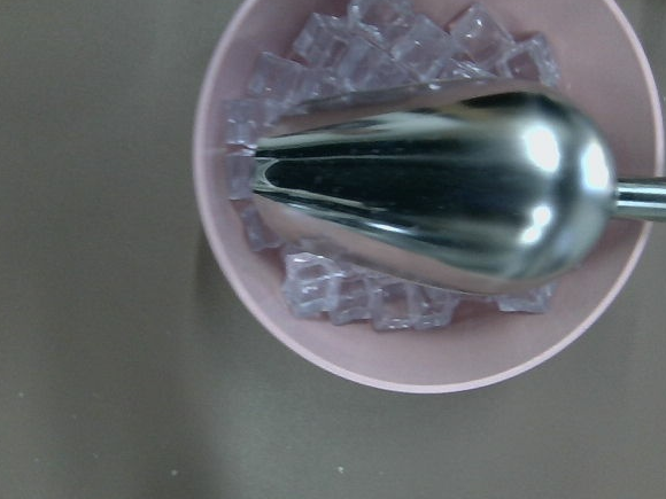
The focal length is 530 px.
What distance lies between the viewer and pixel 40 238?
295 mm

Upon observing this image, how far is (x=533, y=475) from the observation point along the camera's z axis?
0.343 m

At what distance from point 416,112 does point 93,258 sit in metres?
0.199

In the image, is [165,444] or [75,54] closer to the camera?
[75,54]

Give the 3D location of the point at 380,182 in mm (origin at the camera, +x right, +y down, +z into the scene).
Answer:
(19, -27, 212)

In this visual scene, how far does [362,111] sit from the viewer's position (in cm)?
22.2

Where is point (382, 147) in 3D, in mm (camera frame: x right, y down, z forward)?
(20, -41, 212)

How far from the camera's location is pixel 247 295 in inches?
8.45

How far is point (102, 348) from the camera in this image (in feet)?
0.997

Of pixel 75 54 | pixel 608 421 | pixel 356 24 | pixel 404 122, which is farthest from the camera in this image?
pixel 608 421

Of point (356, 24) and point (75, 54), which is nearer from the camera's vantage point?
point (356, 24)

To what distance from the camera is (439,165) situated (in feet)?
0.684

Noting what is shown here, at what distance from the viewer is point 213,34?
300mm

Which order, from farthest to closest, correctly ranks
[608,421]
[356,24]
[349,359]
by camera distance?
[608,421], [356,24], [349,359]

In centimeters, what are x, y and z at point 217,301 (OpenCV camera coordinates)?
(-6.8, 3.0, 31.0)

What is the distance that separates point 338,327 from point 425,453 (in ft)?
0.409

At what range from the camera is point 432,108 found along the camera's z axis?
21.5cm

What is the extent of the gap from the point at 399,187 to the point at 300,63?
0.089 m

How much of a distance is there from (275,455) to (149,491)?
76 millimetres

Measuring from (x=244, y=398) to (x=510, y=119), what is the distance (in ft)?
0.704

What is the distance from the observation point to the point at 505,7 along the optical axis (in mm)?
257

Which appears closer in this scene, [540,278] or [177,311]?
[540,278]

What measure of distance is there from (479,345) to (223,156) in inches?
5.86
